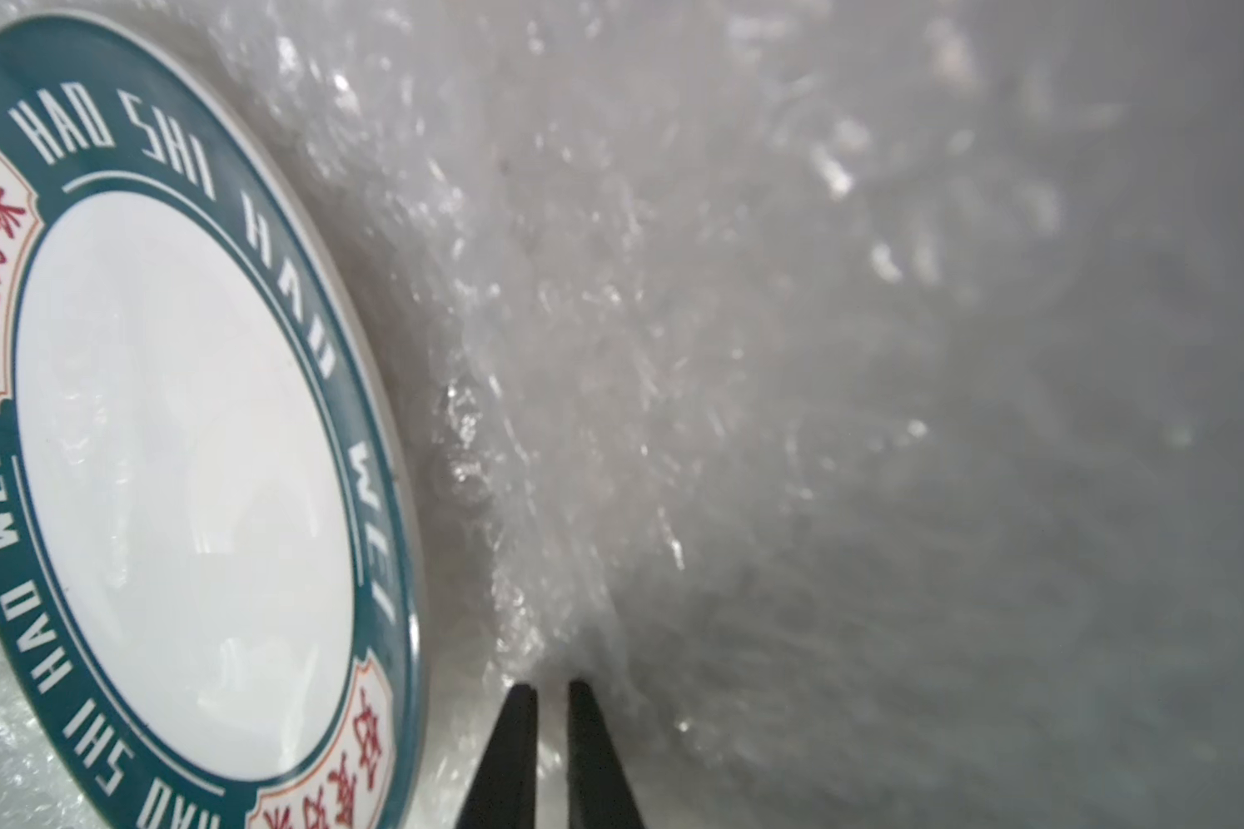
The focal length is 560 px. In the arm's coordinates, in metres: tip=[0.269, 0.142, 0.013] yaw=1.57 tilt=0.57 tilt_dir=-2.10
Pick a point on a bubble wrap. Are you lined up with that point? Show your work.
Bubble wrap: pixel (847, 246)
Where the gripper would land: (560, 717)
Gap right in the image ≈ 0.037 m
Gap up in the image ≈ 0.073 m
Image right, in the arm's axes = (cos(yaw), sin(yaw)) = (cos(1.57), sin(1.57)) = (0.001, 1.000)
Image up, in the arm's axes = (-sin(yaw), cos(yaw)) = (-1.000, 0.001)
Move = gap right × image right + gap up × image up = 0.037 × (0.001, 1.000) + 0.073 × (-1.000, 0.001) = (-0.073, 0.037) m
Goal = tip + move = (0.269, 0.142) + (-0.073, 0.037) = (0.196, 0.179) m
Distance to move = √((-0.073)² + 0.037²) = 0.082 m
Lined up (within 0.02 m)? 0.082 ≥ 0.02, so no
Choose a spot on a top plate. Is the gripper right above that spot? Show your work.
Top plate: pixel (164, 413)
Where the gripper would land: (560, 717)
Gap right in the image ≈ -0.103 m
Gap up in the image ≈ 0.040 m
Image right, in the arm's axes = (cos(yaw), sin(yaw)) = (cos(1.57), sin(1.57)) = (0.001, 1.000)
Image up, in the arm's axes = (-sin(yaw), cos(yaw)) = (-1.000, 0.001)
Move = gap right × image right + gap up × image up = -0.103 × (0.001, 1.000) + 0.040 × (-1.000, 0.001) = (-0.040, -0.103) m
Goal = tip + move = (0.269, 0.142) + (-0.040, -0.103) = (0.229, 0.039) m
Distance to move = √((-0.040)² + (-0.103)²) = 0.110 m
Lined up (within 0.02 m)? 0.110 ≥ 0.02, so no
